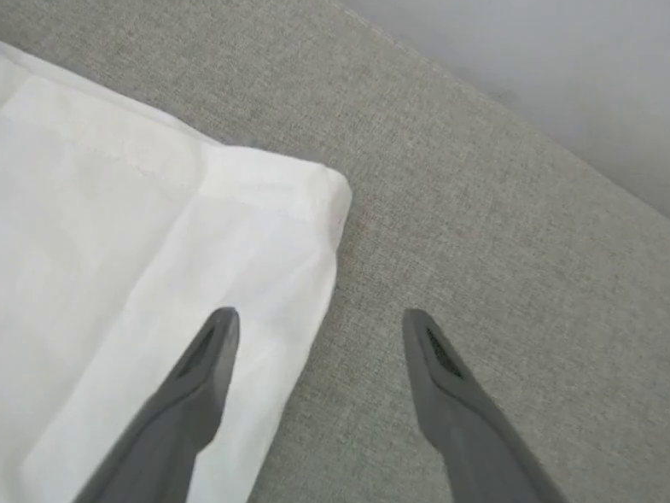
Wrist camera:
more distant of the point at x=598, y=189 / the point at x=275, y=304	The point at x=598, y=189.
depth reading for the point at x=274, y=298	144 millimeters.
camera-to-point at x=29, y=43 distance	150 millimeters.
